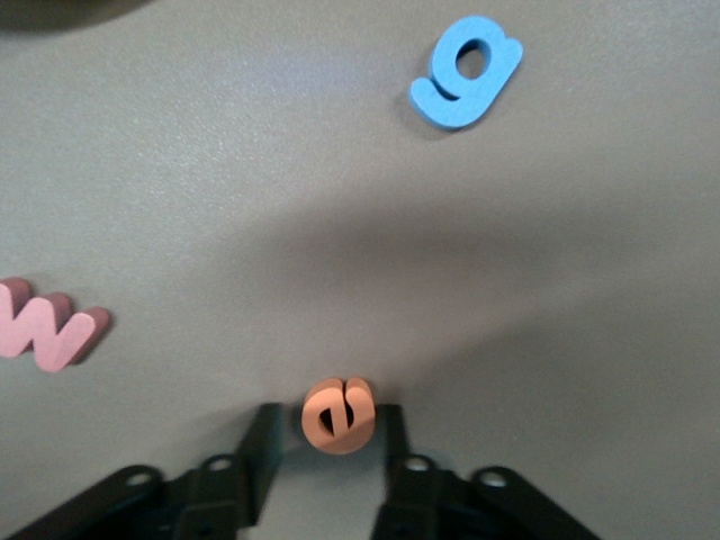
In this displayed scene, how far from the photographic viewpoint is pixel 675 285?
150mm

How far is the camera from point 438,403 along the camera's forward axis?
6.16 inches

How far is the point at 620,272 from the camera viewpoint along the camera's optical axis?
5.88 inches

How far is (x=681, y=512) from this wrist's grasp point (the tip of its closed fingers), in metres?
0.137

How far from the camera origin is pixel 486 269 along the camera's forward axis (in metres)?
0.148

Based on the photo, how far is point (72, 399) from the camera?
0.153 m

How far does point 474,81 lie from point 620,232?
0.235ft

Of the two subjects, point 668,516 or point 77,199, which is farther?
point 668,516

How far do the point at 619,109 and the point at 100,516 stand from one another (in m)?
0.183

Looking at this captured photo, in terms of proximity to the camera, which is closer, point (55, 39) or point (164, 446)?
point (55, 39)

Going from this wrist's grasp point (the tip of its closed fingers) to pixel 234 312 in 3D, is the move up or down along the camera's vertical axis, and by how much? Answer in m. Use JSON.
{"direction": "up", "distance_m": 0.046}

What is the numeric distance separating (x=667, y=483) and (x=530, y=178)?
0.128 meters

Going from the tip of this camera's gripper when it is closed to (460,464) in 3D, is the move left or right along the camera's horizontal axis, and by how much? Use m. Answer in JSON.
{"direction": "right", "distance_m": 0.047}

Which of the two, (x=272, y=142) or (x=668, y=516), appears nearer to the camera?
(x=272, y=142)

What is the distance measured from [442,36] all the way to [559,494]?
0.545 ft

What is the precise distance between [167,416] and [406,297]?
3.77 inches

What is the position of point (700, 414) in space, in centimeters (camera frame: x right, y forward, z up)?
(12.4, 15.9, -5.3)

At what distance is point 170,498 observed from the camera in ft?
0.358

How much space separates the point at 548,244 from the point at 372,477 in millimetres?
105

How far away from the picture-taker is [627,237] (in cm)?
14.7

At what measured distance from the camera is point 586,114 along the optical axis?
0.140 metres

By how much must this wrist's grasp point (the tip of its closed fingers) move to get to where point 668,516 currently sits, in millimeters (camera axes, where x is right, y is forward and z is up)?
(128, 2, -34)

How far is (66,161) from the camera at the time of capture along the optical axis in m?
0.140

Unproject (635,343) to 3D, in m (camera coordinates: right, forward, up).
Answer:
(0.097, 0.154, -0.026)

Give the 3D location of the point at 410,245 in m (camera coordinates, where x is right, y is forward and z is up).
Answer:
(0.016, 0.146, 0.009)
